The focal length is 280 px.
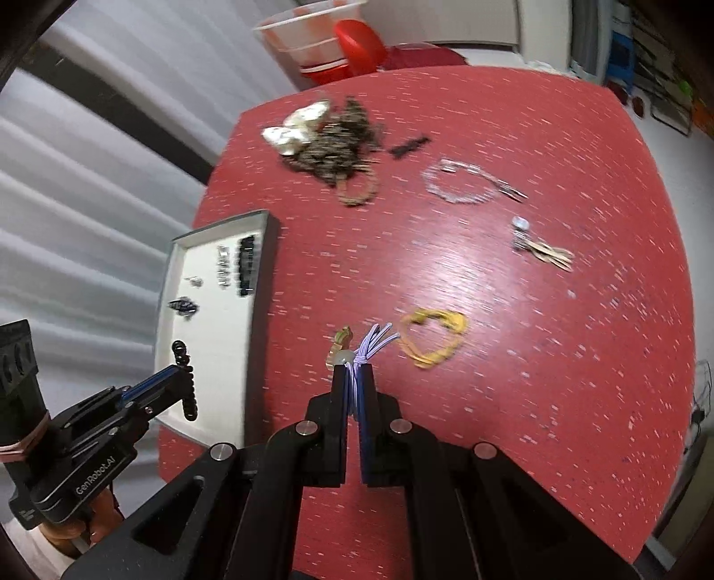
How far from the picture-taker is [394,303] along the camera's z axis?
0.834 feet

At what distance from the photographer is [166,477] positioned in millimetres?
321

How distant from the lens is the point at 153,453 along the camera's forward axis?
1.492ft

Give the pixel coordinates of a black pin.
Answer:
(408,145)

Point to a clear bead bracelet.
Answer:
(464, 185)

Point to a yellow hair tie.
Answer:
(430, 336)

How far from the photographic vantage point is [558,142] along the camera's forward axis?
0.217 meters

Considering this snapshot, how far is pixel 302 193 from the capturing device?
12.93 inches

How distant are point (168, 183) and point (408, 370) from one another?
62.1 cm

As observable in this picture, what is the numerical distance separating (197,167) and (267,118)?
34.3 centimetres

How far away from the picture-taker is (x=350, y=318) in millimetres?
267

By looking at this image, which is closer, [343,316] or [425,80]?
[343,316]

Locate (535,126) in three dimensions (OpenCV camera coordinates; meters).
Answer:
(0.237, -0.227, 0.232)

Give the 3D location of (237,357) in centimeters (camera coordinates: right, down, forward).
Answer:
(-13.4, 6.5, 30.4)

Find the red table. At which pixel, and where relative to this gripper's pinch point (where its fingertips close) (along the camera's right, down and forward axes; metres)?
(535, 357), offset (0.162, 0.010, 0.067)

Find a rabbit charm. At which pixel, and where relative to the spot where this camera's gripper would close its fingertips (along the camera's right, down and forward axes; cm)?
(540,249), offset (17.8, -8.7, 7.7)

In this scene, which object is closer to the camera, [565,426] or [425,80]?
[565,426]

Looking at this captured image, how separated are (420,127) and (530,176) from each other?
5.98 inches

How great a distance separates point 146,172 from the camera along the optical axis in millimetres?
414

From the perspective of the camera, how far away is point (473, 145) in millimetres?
258

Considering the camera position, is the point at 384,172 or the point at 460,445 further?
the point at 384,172

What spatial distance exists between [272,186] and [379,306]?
0.778 feet
